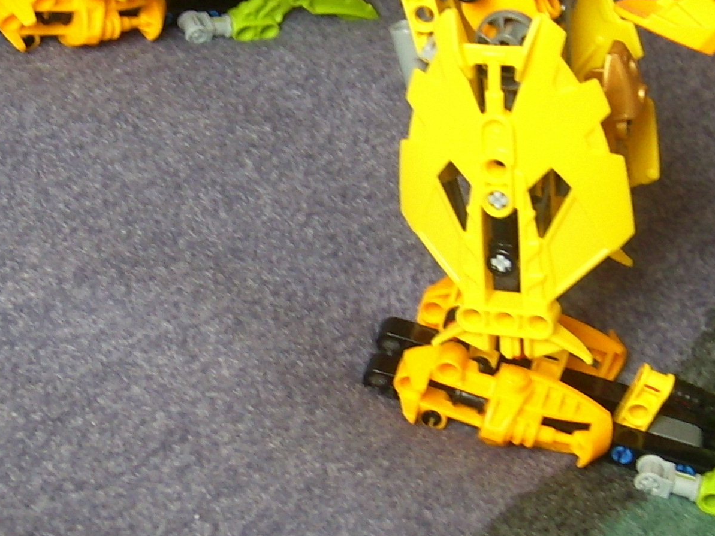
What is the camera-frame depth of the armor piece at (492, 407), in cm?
43.4
